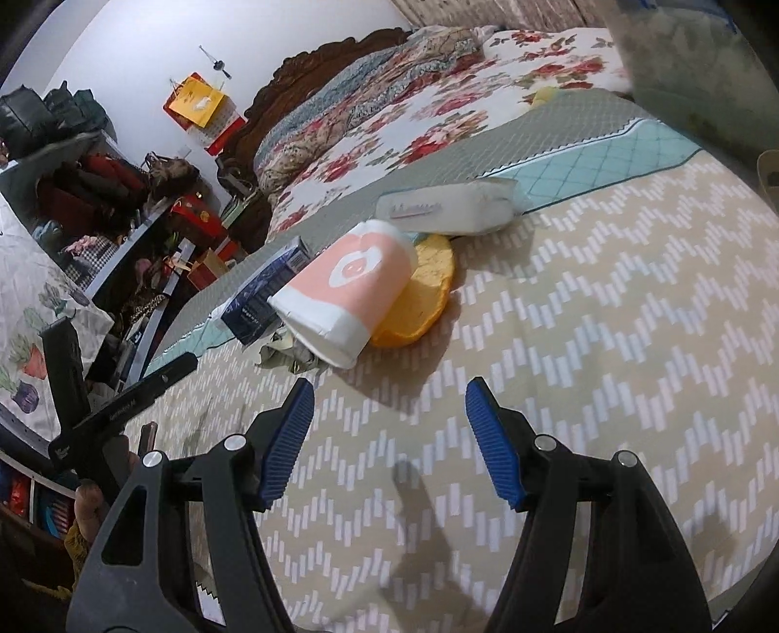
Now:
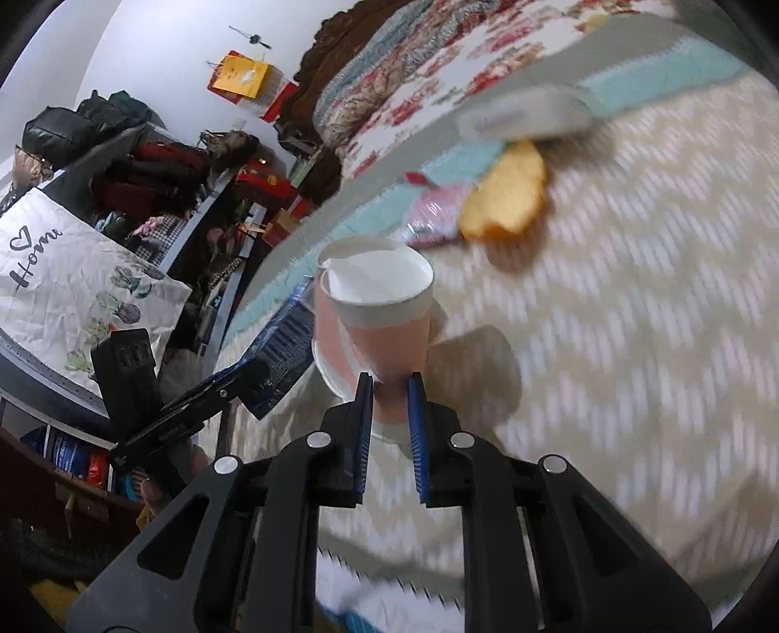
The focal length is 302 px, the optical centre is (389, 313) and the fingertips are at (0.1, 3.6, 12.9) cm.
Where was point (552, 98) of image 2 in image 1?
[470, 196]
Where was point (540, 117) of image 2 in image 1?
[454, 215]
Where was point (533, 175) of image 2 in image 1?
[442, 272]
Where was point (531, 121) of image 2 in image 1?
[445, 218]
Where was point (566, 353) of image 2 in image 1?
[454, 459]
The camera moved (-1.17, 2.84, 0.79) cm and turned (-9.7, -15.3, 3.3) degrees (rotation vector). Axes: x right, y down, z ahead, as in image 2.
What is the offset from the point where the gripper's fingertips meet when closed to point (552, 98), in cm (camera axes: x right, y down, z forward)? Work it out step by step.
Same point in image 1: (470, 196)
Lens distortion: too large to triangulate
Depth ≈ 12.8 cm
Right of the camera ≈ 10.0 cm
Down from the camera ≈ -13.2 cm
From the fingertips = (right, down, depth) - fingertips = (10.0, -13.2, 12.8) - (0.1, 3.6, 12.9) = (9.9, -16.8, -0.1) cm
Would the fingertips close on that exact spot? no
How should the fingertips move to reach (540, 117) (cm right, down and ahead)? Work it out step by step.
Same point in image 1: (454, 215)
Lens distortion: too large to triangulate
Depth ≈ 14.1 cm
Right of the camera ≈ 9.4 cm
Down from the camera ≈ -12.2 cm
From the fingertips = (right, down, depth) - fingertips = (9.4, -12.2, 14.1) - (0.1, 3.6, 12.9) = (9.3, -15.8, 1.2) cm
Would the fingertips close on that exact spot? no
